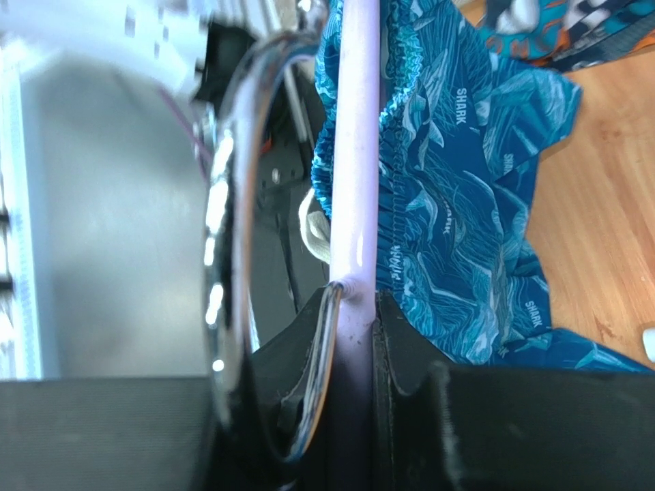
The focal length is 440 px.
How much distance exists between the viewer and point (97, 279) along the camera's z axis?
2.057ft

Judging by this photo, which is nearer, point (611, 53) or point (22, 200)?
point (611, 53)

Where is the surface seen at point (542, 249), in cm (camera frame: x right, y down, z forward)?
(21.9, 0.4, 43.4)

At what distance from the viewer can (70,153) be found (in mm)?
682

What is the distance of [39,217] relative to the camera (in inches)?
26.88

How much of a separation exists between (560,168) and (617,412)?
1.549 ft

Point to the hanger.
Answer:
[361,153]

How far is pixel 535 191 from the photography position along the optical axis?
44.4cm

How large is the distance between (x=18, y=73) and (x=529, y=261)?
0.84m

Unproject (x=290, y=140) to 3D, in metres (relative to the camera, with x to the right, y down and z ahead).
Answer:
(-0.045, -0.131, 0.549)

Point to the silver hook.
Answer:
(223,204)

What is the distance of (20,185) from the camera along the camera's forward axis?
696 millimetres

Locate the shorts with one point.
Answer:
[452,204]

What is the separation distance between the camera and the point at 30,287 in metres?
0.65

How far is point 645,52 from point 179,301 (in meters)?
0.60

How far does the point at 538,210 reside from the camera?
441 mm

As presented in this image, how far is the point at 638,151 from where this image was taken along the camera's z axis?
0.41 m

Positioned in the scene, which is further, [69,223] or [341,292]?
[69,223]

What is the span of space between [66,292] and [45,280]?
4.4 cm
